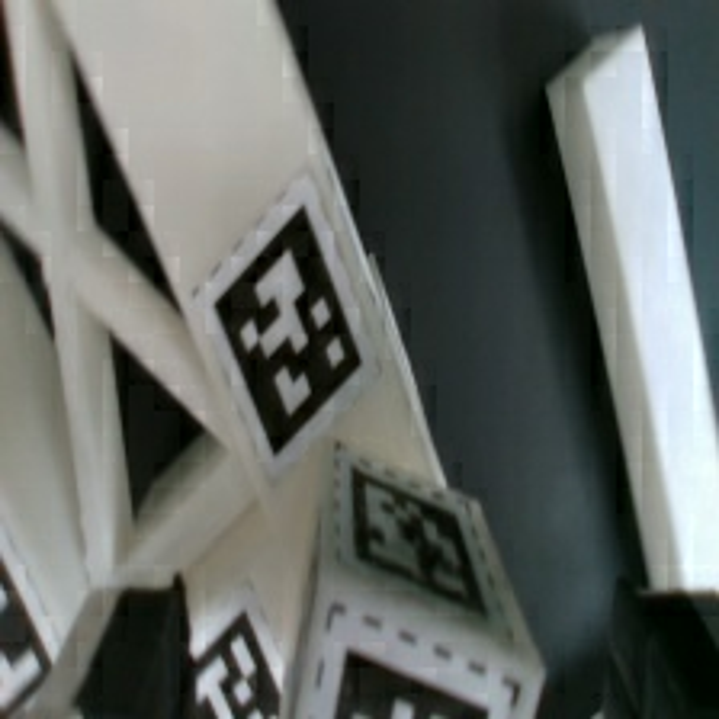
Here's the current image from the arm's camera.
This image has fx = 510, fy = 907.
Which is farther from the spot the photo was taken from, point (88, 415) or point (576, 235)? point (576, 235)
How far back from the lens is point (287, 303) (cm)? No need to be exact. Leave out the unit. 9
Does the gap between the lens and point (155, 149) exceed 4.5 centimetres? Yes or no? Yes
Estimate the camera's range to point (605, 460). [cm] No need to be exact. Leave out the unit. 21
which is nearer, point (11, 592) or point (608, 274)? point (11, 592)
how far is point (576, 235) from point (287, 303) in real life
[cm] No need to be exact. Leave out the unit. 14
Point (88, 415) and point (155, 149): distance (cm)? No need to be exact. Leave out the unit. 4
